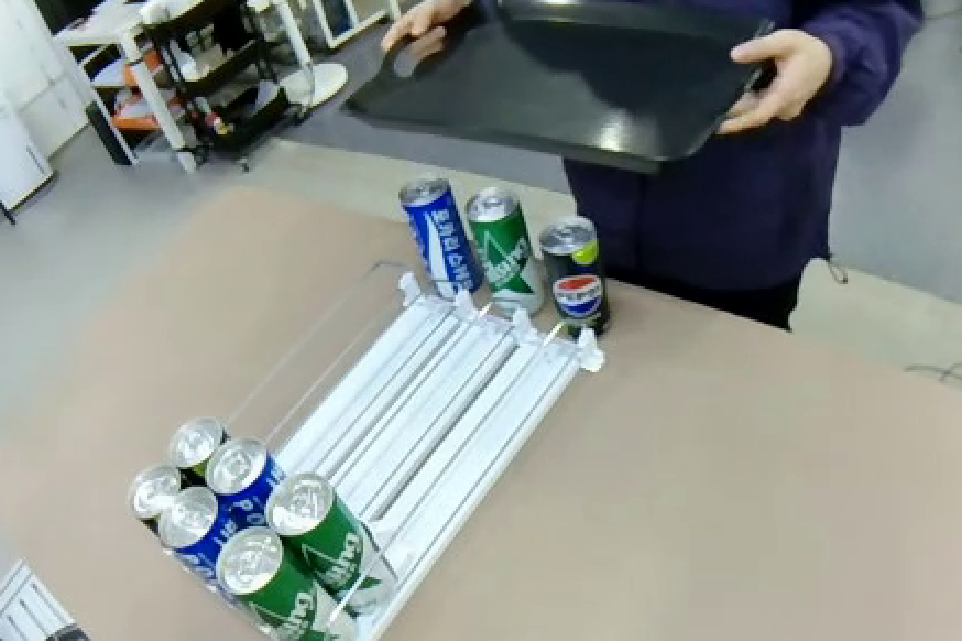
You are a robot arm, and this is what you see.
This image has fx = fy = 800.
Suppose wrapping paper unrolled sideways across the frame reached the Pepsi can near x=571, y=245 first and the green can near x=307, y=509 second. Which edge, left or right, did it start at?
right
Suppose a pointer is wrongly resting on the green can near x=307, y=509 instead of the Pepsi can near x=571, y=245. To fix it, should it slide left or right in the picture?
right
